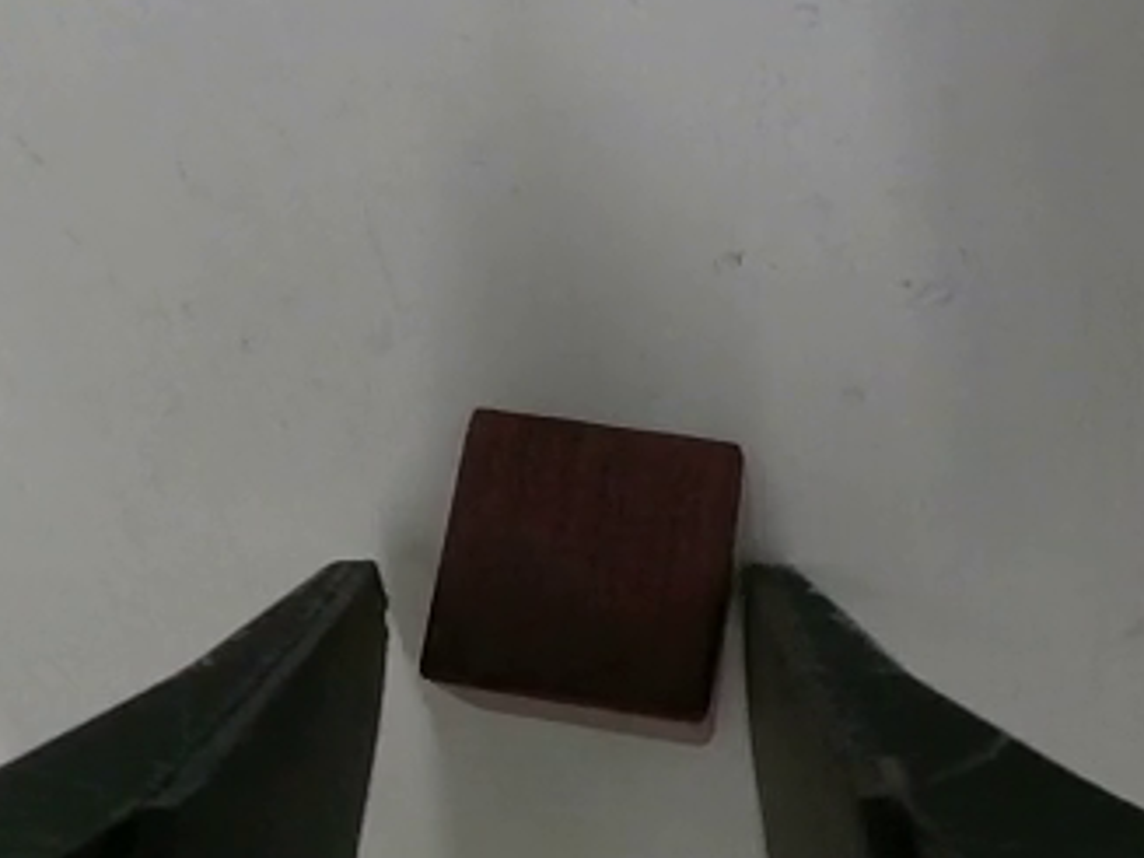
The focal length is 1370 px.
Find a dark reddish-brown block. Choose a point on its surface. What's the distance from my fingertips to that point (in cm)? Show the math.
Where the fingertips would meet: at (554, 596), depth ≈ 14.9 cm
Dark reddish-brown block: at (592, 534), depth ≈ 14.2 cm
Forward = object depth - fingertip depth = 14.2 - 14.9 = -0.7 cm
Right of the fingertips ≈ 0.4 cm
Down from the fingertips ≈ -0.7 cm
Straight-line distance = √(forward² + right² + down²) = √((-0.7)² + 0.4² + (-0.7)²) = 1.1 cm
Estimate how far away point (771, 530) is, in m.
0.15
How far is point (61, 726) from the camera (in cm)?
18.1
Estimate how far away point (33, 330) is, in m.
0.15
